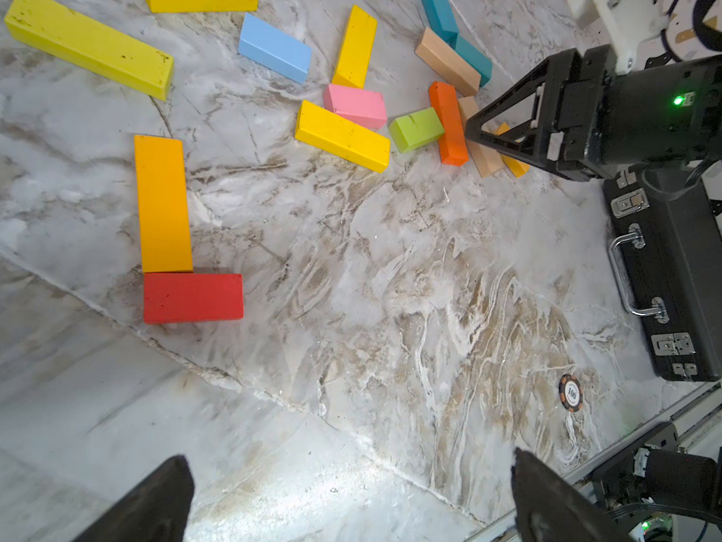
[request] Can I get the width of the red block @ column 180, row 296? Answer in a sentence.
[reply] A gripper closing on the red block @ column 180, row 296 needs an opening of about 0.030m.
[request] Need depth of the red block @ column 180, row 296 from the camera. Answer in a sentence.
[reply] The red block @ column 180, row 296 is at a depth of 0.214m.
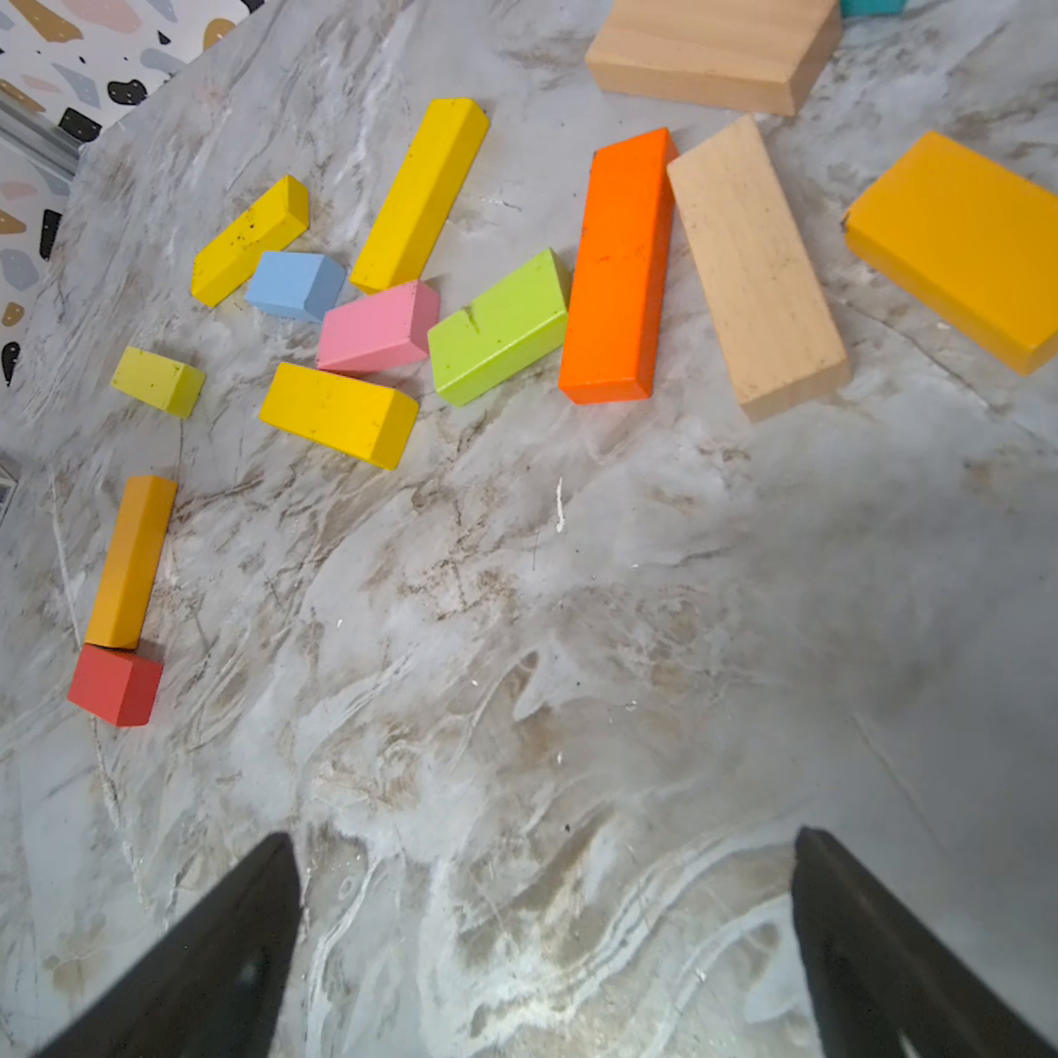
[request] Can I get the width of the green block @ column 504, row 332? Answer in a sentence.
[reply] A gripper closing on the green block @ column 504, row 332 needs an opening of about 0.033m.
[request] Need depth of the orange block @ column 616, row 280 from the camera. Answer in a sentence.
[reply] The orange block @ column 616, row 280 is at a depth of 0.198m.
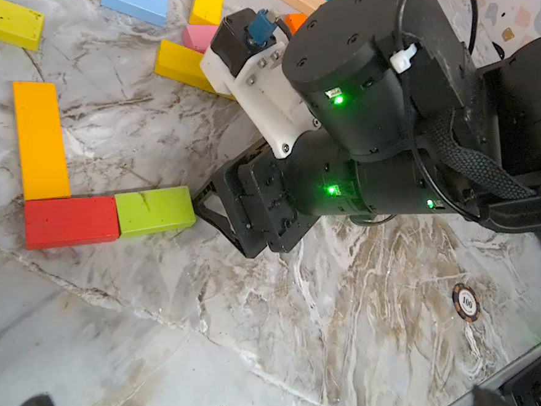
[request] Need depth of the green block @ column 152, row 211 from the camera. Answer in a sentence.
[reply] The green block @ column 152, row 211 is at a depth of 0.325m.
